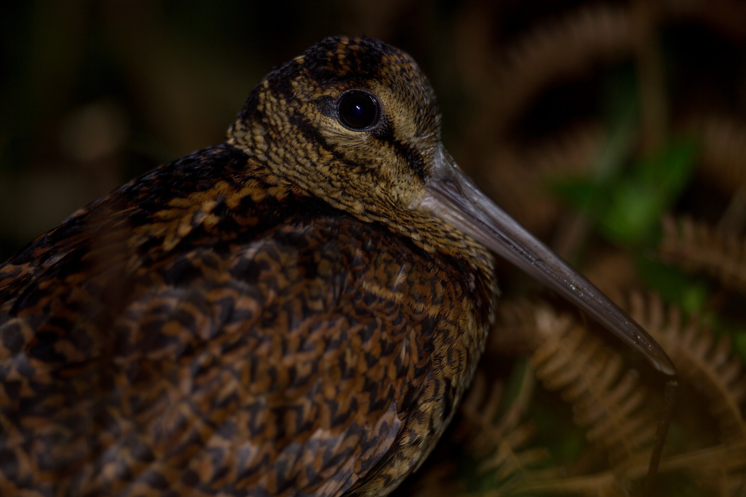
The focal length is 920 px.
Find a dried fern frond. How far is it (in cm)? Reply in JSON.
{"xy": [594, 384], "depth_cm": 23.9}
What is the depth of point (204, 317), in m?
0.205
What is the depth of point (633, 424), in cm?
23.5
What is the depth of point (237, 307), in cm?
20.6
